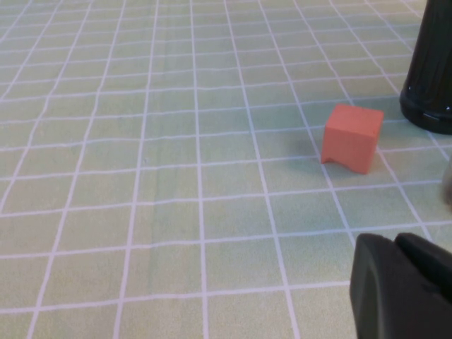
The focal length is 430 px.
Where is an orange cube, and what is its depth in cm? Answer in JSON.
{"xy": [352, 136], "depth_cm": 30.4}
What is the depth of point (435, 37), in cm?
31.5
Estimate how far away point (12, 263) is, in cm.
27.5
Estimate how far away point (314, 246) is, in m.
0.272
